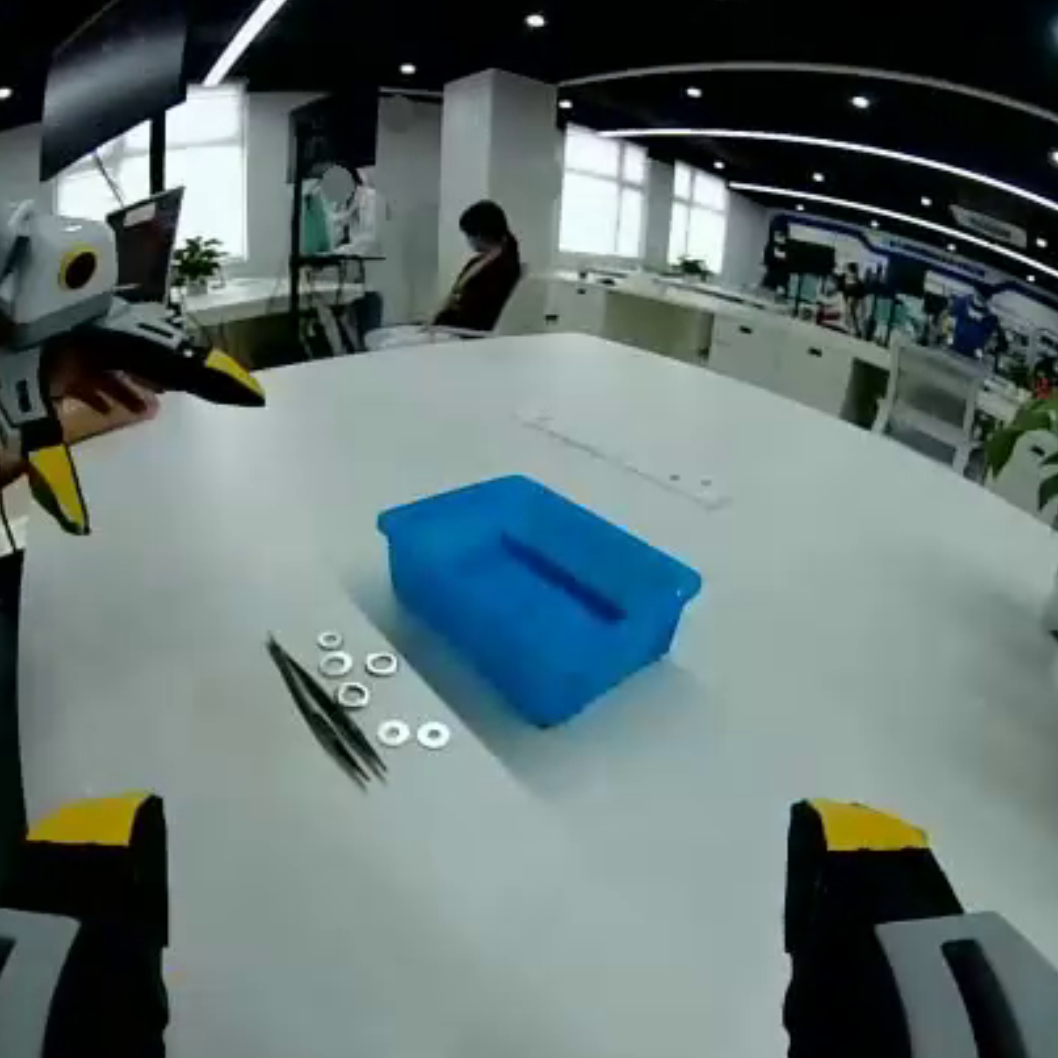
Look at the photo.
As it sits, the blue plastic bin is five centimetres tall.
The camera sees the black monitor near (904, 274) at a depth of three hundred forty-one centimetres.
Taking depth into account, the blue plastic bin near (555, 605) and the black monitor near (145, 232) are one hundred four centimetres apart.
